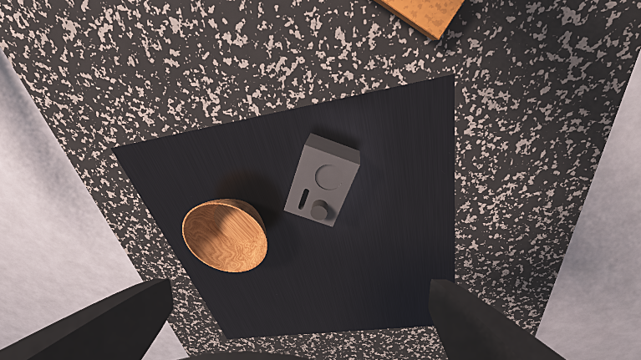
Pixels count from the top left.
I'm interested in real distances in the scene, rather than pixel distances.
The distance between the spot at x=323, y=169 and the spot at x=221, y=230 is 7.9 inches.
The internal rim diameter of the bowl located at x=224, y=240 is 4.3 inches.
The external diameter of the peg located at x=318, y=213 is 0.8 inches.
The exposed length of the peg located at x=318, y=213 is 0.6 inches.
